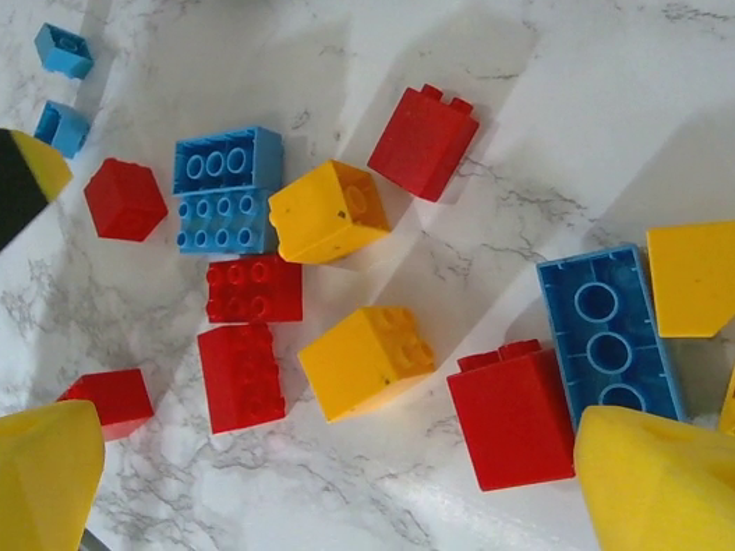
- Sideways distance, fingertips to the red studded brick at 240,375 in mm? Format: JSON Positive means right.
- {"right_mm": -46}
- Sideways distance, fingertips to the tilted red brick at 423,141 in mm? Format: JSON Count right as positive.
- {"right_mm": 34}
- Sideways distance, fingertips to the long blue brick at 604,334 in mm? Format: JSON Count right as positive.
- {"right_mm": 83}
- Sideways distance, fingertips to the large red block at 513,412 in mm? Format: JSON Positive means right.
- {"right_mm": 56}
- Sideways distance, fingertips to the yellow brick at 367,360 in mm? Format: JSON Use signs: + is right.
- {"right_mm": 10}
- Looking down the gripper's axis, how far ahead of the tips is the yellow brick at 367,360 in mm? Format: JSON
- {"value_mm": 100}
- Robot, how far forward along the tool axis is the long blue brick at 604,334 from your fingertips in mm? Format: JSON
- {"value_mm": 73}
